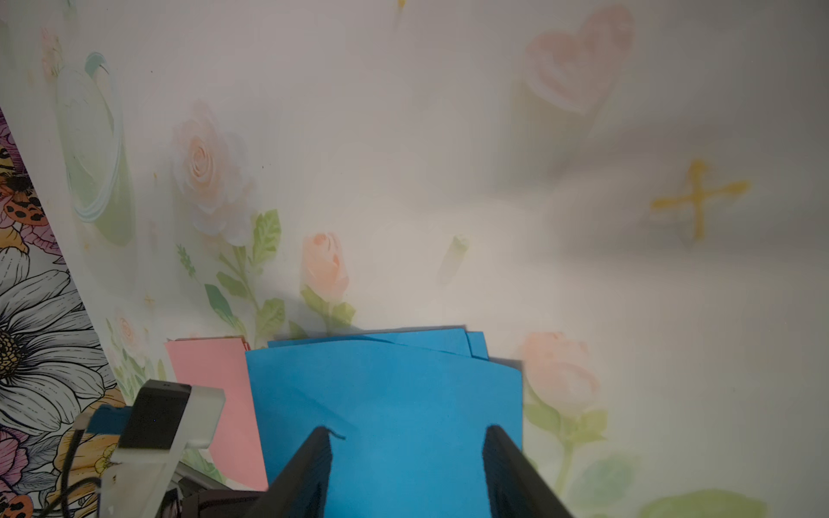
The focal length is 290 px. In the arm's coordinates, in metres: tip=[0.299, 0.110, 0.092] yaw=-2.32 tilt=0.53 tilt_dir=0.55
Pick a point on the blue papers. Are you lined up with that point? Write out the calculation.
Blue papers: pixel (386, 393)
Going straight down, the gripper lands at: (482, 322)
Error right in the image: about -0.065 m
Error up in the image: about -0.070 m
Image right, in the arm's axes = (cos(yaw), sin(yaw)) = (cos(-2.32), sin(-2.32)) = (-0.681, -0.732)
Image up, in the arm's axes = (-sin(yaw), cos(yaw)) = (0.732, -0.681)
Move = error right * image right + error up * image up = -0.065 * (-0.681, -0.732) + (-0.070) * (0.732, -0.681) = (-0.007, 0.095) m
Goal = tip + move = (0.299, 0.110) + (-0.007, 0.095) = (0.292, 0.205) m
Length of the move = sqrt((-0.007)^2 + 0.095^2) = 0.095 m
Lined up (within 0.02 m)? 0.095 >= 0.02, so no
